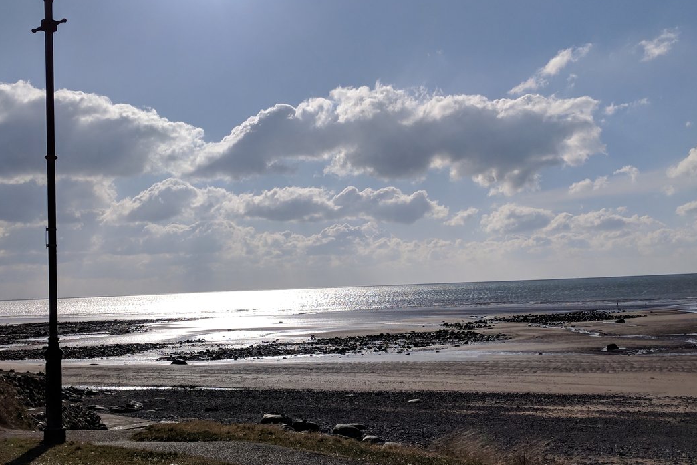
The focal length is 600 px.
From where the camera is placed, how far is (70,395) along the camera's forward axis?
2250 centimetres

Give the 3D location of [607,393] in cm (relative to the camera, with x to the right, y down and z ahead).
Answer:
(1060, 658, 2439)

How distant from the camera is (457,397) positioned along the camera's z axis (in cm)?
2417

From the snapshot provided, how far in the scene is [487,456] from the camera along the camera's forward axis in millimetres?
14445

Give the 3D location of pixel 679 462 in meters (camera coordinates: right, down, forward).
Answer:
(7.59, 5.27, 13.62)

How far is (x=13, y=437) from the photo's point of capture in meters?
12.4

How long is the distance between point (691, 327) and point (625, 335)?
9065mm

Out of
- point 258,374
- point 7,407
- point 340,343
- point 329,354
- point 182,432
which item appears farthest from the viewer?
point 340,343

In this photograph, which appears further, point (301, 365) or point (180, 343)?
point (180, 343)

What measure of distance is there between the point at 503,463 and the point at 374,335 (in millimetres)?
50763

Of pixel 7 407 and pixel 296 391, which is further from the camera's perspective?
pixel 296 391

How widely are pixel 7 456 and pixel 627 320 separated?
233 ft

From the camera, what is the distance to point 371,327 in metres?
76.2

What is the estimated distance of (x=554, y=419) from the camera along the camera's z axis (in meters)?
19.0

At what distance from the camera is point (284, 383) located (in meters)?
30.9

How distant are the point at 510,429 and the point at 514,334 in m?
41.1

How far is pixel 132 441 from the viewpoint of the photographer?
41.3 ft

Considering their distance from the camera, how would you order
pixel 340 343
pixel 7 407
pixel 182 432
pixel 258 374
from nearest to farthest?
pixel 182 432, pixel 7 407, pixel 258 374, pixel 340 343

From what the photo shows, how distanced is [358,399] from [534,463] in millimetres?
11786

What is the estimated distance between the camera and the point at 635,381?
27.3 metres

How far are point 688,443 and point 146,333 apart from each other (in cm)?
7233

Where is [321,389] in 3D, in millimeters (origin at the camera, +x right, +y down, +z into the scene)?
(-1227, 7277, 27920)
